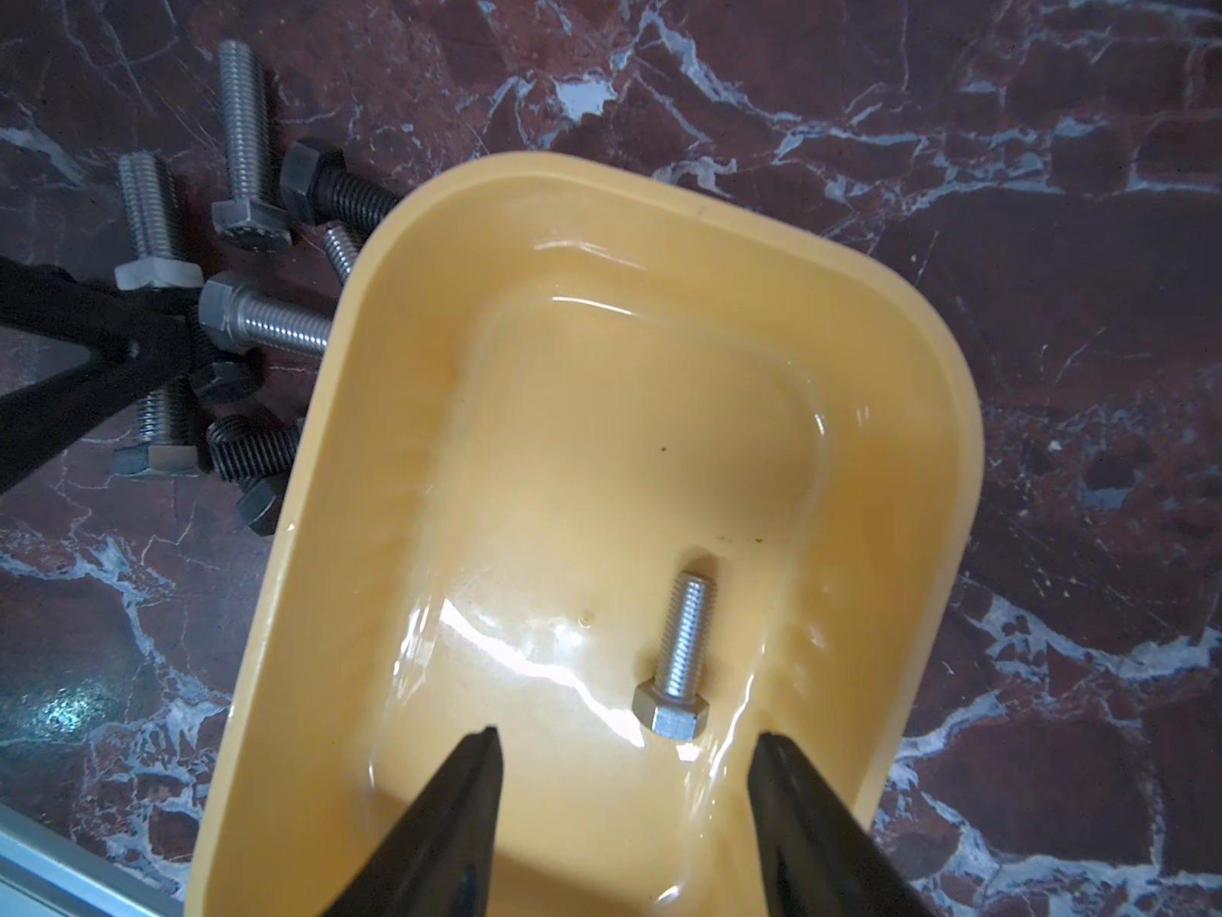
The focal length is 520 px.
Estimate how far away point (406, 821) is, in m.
0.073
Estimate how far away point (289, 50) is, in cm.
19.2
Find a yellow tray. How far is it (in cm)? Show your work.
Pixel: (930, 445)
Endpoints: (283, 510), (919, 683)
Apparent span = √((919 - 283)² + (683 - 510)²) = 659 px
Real span ≈ 16.5 cm
Depth = focal length · real span / apparent span = 520 · 16.5 / 659 = 13.0 cm
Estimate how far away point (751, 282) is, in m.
0.147
